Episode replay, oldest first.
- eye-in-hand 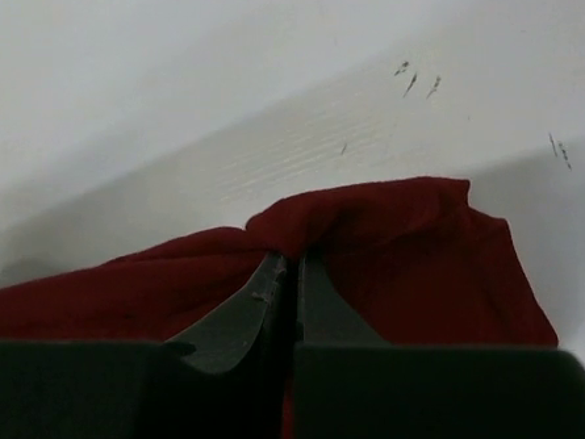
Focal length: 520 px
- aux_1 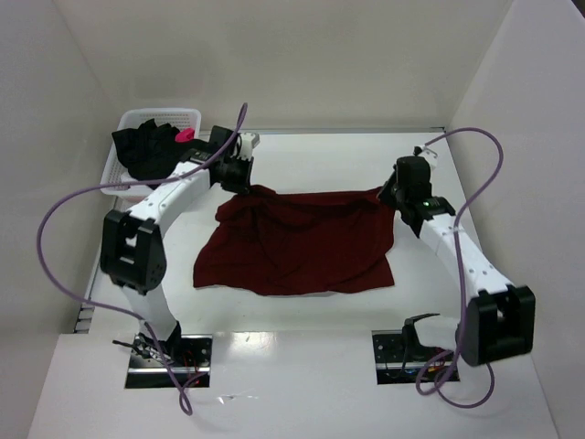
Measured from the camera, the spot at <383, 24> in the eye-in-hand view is 12.1 inches away.
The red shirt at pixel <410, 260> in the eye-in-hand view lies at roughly 7.7 inches from the camera.
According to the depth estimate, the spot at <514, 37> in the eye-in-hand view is 10.9 inches from the camera.
